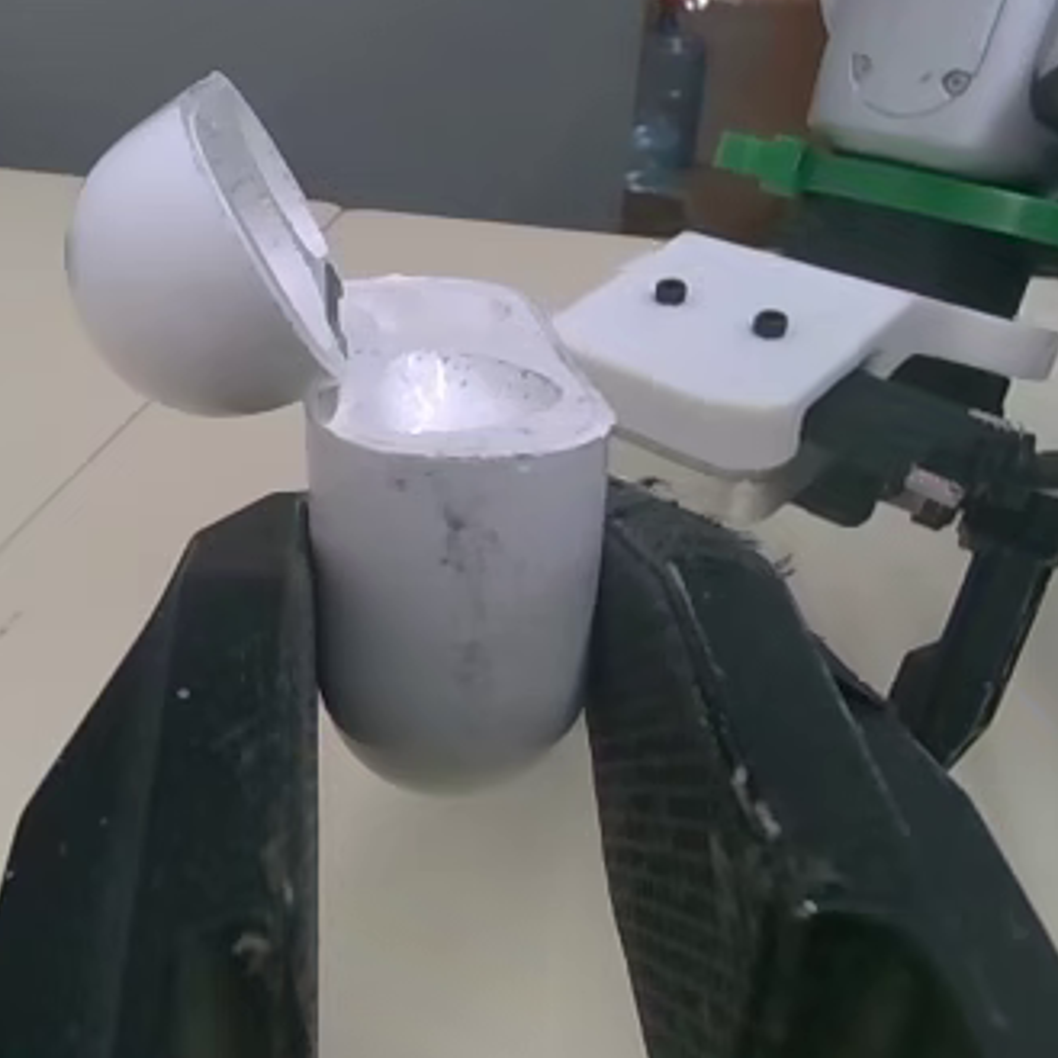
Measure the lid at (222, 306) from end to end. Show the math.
Real size ≈ 2.1 cm
Edges: (123, 140), (280, 402)
Apparent size = √((280 − 123)² + (402 − 140)²) = 305 px
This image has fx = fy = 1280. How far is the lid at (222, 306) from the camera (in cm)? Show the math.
Distance from the camera = focal length × real size ÷ apparent size = 1280 × 2.1 ÷ 305 = 8.8 cm
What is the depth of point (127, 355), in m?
0.090
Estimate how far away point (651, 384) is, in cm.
20.7
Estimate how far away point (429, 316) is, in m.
0.094
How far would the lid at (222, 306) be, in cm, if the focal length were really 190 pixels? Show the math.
Distance from the camera = focal length × real size ÷ apparent size = 190 × 2.1 ÷ 305 = 1.3 cm
